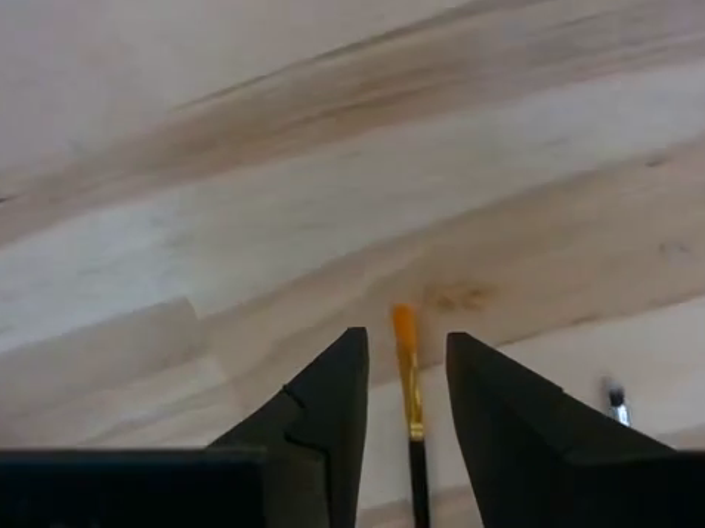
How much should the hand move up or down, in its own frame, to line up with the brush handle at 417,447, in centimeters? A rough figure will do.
4 down
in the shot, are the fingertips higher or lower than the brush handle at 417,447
higher
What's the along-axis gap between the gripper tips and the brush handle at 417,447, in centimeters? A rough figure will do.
2
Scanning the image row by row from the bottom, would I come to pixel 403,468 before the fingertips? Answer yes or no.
yes
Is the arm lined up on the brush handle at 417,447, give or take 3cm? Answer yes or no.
no
